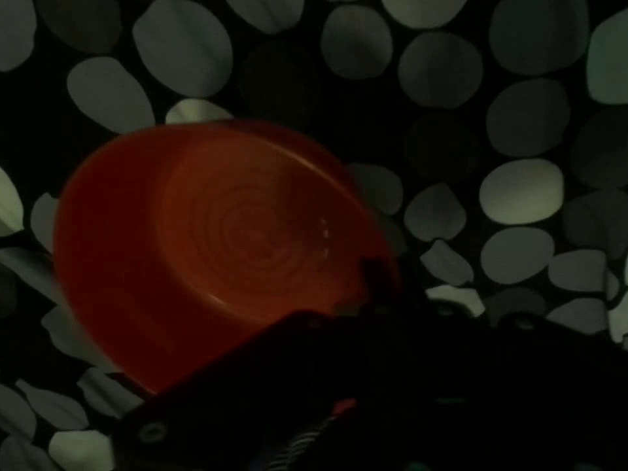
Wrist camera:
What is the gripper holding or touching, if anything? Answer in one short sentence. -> The gripper appears to be at the rim of a red-orange bowl, though it's too dark to tell whether it has a firm hold.
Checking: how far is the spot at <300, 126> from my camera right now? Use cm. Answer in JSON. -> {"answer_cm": 26.7}
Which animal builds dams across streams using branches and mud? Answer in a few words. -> The beaver
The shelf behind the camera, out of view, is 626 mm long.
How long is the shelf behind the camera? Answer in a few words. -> 626 mm
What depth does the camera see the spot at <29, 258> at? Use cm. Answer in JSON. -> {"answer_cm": 36.5}
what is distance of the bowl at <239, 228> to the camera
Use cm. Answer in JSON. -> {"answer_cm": 20.2}
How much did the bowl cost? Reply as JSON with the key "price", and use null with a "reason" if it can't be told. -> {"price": null, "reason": "The photo doesn't show what the bowl cost."}
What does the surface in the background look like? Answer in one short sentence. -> It is a dark surface patterned with rounded grey and whitish spots.
